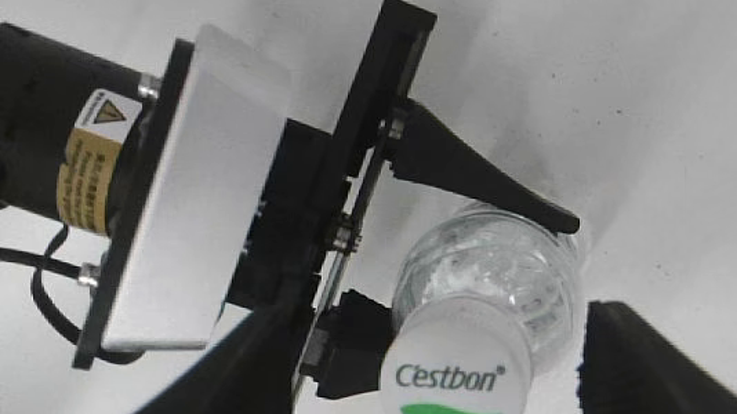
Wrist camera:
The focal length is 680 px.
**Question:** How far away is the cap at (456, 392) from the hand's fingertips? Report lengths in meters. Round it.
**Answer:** ~0.02 m.

